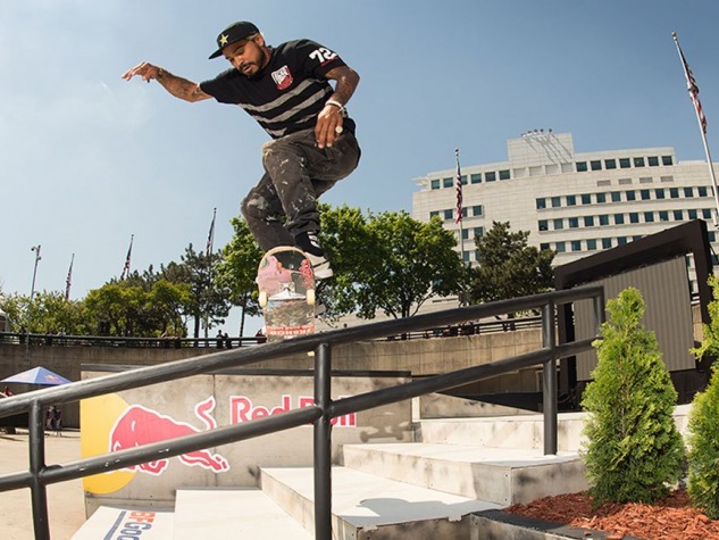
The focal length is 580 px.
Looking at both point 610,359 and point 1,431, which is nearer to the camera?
point 610,359

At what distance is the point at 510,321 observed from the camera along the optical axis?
2616cm

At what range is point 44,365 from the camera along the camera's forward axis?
1299 inches

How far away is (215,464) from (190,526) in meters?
2.05

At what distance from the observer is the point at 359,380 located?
599 cm

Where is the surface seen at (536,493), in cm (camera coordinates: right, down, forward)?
(86, 109, 281)

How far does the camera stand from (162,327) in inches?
2707

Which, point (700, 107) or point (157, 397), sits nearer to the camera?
point (157, 397)

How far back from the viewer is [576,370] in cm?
991

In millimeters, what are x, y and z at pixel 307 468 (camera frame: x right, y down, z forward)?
(-465, 1779, 5248)

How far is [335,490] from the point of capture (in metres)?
3.66

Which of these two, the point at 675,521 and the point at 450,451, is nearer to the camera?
the point at 675,521

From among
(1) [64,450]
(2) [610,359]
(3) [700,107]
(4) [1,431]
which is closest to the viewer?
(2) [610,359]

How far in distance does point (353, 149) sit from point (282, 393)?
9.70 feet

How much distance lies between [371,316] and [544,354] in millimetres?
43680

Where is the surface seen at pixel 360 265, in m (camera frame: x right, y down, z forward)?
(0.10, -0.35, 44.57)

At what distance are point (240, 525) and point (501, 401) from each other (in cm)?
1585

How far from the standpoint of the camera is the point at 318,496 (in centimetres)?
250

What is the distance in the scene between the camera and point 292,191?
3729mm

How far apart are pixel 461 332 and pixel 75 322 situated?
1990 inches

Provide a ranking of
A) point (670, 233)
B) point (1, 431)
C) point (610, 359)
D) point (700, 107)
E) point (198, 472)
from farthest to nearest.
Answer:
point (700, 107), point (1, 431), point (670, 233), point (198, 472), point (610, 359)

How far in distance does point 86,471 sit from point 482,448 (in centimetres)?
283

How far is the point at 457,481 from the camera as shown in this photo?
321 centimetres
